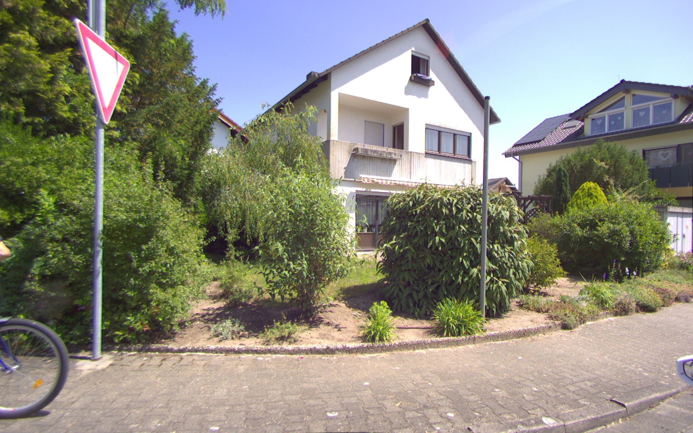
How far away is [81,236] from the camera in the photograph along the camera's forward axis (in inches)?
144

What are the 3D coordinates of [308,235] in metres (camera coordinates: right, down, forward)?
(-0.54, 0.21, 4.79)

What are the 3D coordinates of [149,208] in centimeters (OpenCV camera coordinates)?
(-201, -10, 358)

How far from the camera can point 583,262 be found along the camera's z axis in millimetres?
9208

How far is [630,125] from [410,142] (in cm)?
1612

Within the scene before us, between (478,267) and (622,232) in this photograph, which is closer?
(478,267)

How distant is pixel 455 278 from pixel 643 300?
3.83 metres

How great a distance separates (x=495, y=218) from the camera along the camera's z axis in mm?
5034

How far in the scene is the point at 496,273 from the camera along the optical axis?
507 centimetres

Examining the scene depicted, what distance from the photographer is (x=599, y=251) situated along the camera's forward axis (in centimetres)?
903

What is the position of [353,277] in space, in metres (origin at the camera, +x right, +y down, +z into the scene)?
(0.08, 1.12, 7.10)

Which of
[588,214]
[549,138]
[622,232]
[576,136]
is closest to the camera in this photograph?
[622,232]

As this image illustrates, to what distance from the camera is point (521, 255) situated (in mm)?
5274

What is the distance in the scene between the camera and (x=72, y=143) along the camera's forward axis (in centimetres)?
461

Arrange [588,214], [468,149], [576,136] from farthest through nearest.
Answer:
[576,136]
[468,149]
[588,214]

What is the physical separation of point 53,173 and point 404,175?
10.7m

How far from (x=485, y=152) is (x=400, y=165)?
8832mm

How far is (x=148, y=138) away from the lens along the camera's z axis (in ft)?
23.6

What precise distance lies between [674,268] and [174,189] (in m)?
12.8

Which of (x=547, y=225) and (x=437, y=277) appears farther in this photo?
(x=547, y=225)

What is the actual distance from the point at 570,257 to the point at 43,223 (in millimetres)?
11092

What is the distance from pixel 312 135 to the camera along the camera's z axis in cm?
1047
